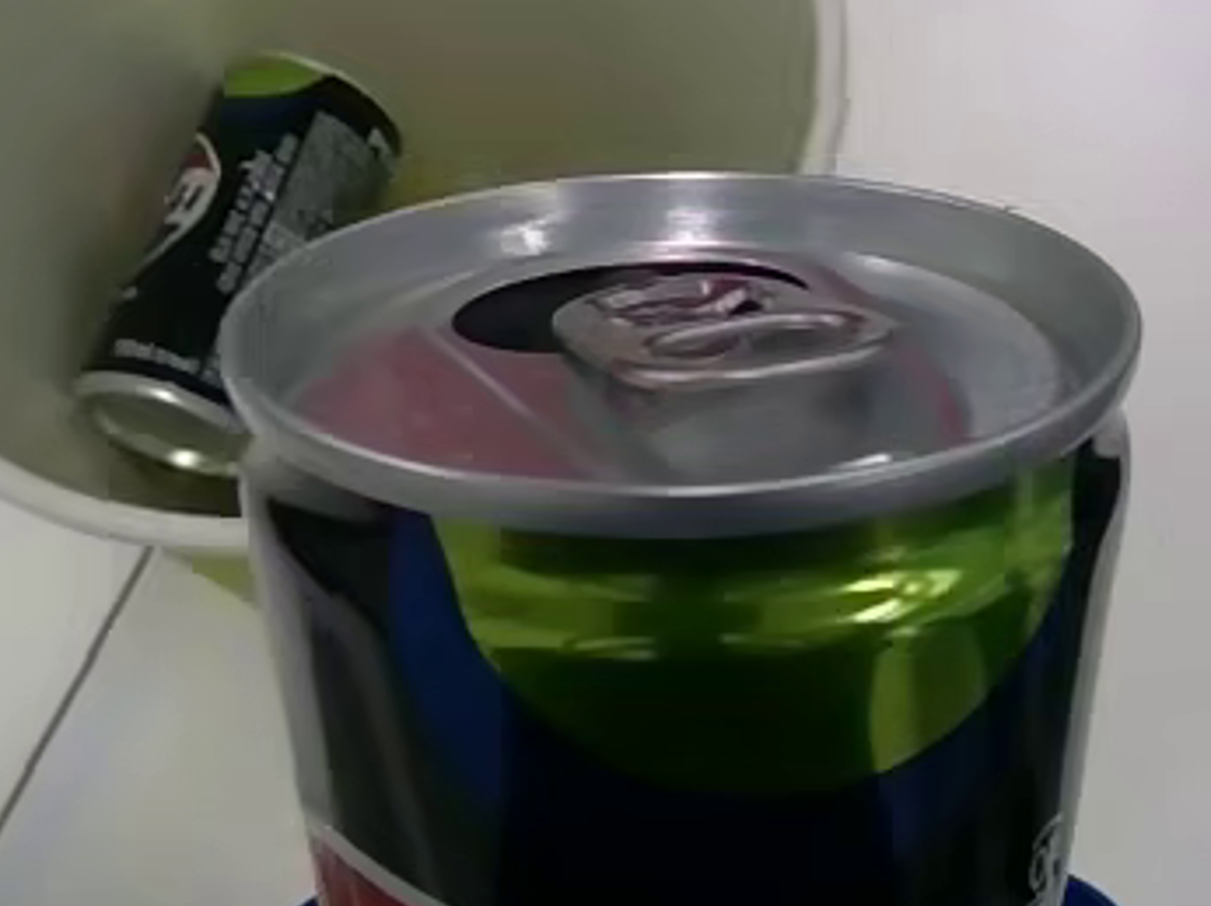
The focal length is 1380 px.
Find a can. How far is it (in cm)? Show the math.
Pixel: (271, 159)
Endpoints: (144, 452), (335, 70)
Apparent size = √((335 − 144)² + (452 − 70)²) = 427 px
Real size ≈ 10.4 cm
Depth = focal length × real size / apparent size = 1380 × 10.4 / 427 = 33.6 cm
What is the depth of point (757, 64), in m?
0.32
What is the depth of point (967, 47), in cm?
54.5
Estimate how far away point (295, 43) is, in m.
0.36
